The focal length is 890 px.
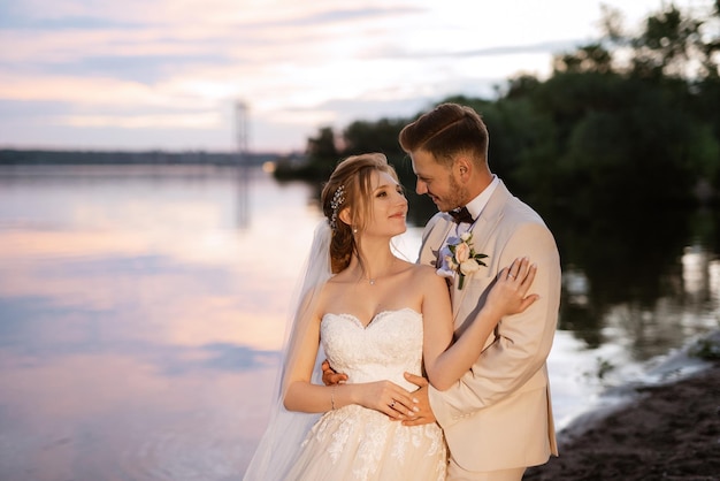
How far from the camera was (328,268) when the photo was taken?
3.94 m

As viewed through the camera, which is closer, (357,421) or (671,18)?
(357,421)

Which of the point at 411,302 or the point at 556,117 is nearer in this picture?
the point at 411,302

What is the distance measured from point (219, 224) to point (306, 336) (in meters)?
28.5

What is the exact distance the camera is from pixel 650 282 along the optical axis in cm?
1725

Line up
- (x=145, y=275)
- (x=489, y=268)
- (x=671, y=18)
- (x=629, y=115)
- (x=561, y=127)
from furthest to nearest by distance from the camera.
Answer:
(x=561, y=127)
(x=629, y=115)
(x=145, y=275)
(x=671, y=18)
(x=489, y=268)

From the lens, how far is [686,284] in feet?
54.7

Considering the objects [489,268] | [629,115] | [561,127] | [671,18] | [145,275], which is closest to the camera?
[489,268]

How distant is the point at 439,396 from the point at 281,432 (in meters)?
0.87

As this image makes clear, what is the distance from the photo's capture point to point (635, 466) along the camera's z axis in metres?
6.51

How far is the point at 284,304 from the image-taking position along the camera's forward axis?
1459cm

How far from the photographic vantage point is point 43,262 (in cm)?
2059

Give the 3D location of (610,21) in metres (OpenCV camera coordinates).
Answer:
(11.63, -10.18, 41.34)

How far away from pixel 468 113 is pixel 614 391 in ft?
20.3

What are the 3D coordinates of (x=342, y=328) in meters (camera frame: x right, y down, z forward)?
(-0.07, 0.36, 3.63)

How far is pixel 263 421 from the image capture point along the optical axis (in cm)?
834

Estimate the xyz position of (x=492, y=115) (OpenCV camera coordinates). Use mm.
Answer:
(10696, -10048, 71625)

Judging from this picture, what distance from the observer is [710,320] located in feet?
42.4

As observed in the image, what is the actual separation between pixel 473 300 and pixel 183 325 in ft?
33.2

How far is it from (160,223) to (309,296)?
2906 cm

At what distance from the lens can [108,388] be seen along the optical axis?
960cm

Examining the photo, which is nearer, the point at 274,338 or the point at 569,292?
the point at 274,338

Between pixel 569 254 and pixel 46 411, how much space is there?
1586cm
